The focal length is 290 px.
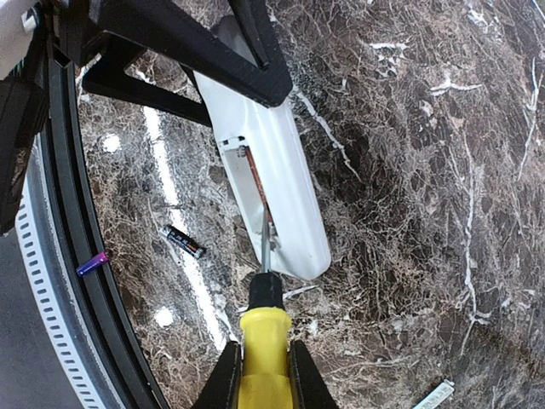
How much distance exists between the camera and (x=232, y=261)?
0.800ft

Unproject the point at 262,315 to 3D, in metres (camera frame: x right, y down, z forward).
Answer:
(-0.001, 0.038, 0.096)

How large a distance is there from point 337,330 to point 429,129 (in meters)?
0.200

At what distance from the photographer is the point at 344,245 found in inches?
9.39

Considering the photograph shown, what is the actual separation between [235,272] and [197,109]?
5.73 inches

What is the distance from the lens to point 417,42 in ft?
0.764

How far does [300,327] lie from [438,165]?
19.3 cm

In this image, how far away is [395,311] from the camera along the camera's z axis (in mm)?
236

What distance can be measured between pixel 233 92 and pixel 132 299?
0.222 meters

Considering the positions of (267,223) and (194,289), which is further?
(194,289)

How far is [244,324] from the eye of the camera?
9.8cm

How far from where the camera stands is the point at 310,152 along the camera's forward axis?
24.0 centimetres

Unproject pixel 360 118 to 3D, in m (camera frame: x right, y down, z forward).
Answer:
(0.083, -0.076, 0.237)

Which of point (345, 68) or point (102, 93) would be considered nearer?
point (102, 93)

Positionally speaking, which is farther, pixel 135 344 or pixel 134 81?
pixel 135 344

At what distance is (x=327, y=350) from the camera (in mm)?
240

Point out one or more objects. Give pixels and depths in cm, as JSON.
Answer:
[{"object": "remote control", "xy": [285, 196], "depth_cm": 12.5}]

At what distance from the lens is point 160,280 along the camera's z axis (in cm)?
24.8
